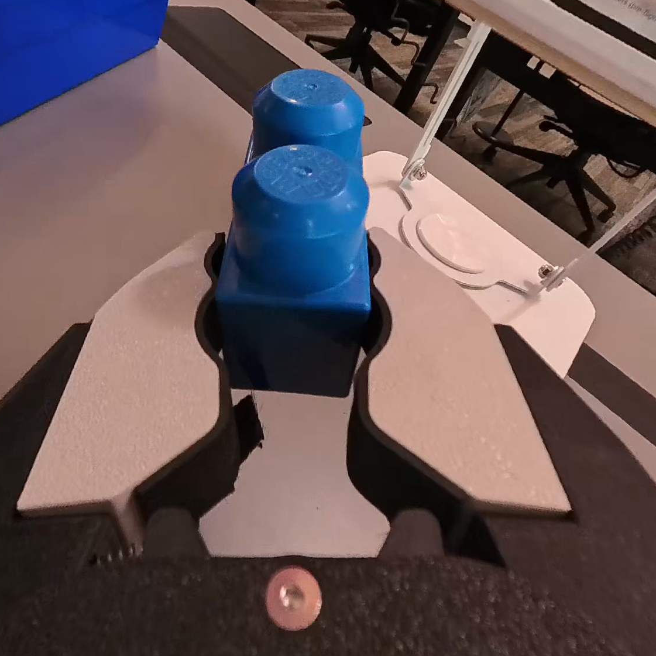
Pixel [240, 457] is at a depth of 20.9 cm.
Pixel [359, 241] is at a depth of 9.5 cm.
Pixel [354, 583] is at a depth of 5.5 cm.
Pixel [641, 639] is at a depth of 5.7 cm.
